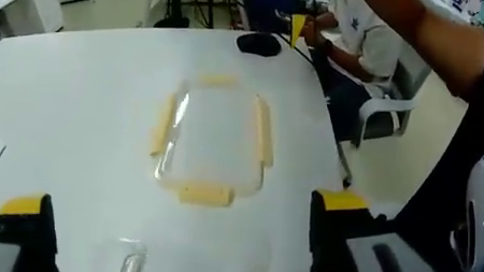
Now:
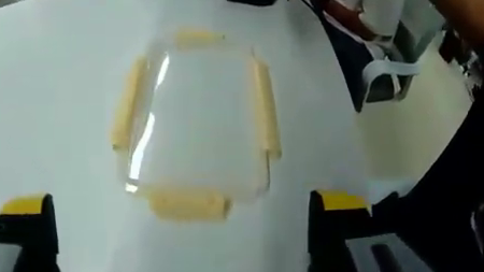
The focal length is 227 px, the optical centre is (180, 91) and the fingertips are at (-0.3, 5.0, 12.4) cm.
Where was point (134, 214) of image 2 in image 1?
[162, 201]
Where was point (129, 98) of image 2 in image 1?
[165, 122]
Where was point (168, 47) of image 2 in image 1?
[192, 86]
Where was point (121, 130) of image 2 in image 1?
[159, 143]
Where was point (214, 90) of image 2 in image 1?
[226, 119]
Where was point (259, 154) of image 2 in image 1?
[256, 163]
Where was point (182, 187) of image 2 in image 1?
[199, 182]
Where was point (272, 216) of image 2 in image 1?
[264, 206]
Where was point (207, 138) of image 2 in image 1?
[219, 151]
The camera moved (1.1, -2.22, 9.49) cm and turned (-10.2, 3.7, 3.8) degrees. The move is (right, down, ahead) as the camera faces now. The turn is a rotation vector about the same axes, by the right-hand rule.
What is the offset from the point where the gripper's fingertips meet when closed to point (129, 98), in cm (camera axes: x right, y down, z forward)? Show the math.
Match in image 1: (165, 122)
Lens distortion: small
Without the rotation = (165, 122) rotated by (10.2, -3.7, -3.8) degrees = (151, 83)
Parallax in x = 151 - 129 = 22 px
Pixels from centre = 151 - 180 = -29 px
Depth = (focal length * move right - pixels from centre * move ahead) / parallax = (227 * 1.1 - (-29) * 9.49) / 22 = (249.7 - (-275.21)) / 22 = 524.91 / 22 = 23.9 cm
Right of the camera = (x - centre x) * depth / focal length = (129 - 180) * 23.9 / 227 = -5.4 cm
Down from the camera = (y - centre y) * depth / focal length = (98 - 91) * 23.9 / 227 = 0.7 cm
From the fingertips = (right, down, depth) - fingertips = (-5.4, 0.7, 23.9) - (-0.3, 5.0, 12.4) = (-5.1, -4.3, 11.5) cm
Would the fingertips close on that exact spot? no
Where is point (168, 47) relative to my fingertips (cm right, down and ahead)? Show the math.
Match in image 1: (192, 86)
Lens distortion: small
Without the rotation = (192, 86) rotated by (10.2, -3.7, -3.8) degrees = (176, 45)
Parallax in x = 176 - 168 = 8 px, too small to triangulate
Depth by eye ~ 30.6 cm
Right of the camera = (x - centre x) * depth / focal length = (168 - 180) * 30.6 / 227 = -1.6 cm
Down from the camera = (y - centre y) * depth / focal length = (47 - 91) * 30.6 / 227 = -5.9 cm
From the fingertips = (right, down, depth) - fingertips = (-1.6, -5.9, 30.6) - (-0.3, 5.0, 12.4) = (-1.3, -10.9, 18.2) cm
Would the fingertips close on that exact spot? no
